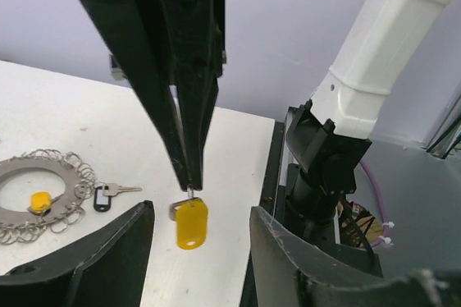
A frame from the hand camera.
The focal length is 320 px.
In this photo, the way the yellow-tagged key at (193,212) must go, left or right, to reach the yellow key at (40,199) is left.
toward the yellow key at (40,199), the camera-relative depth direction for the yellow-tagged key at (193,212): farther
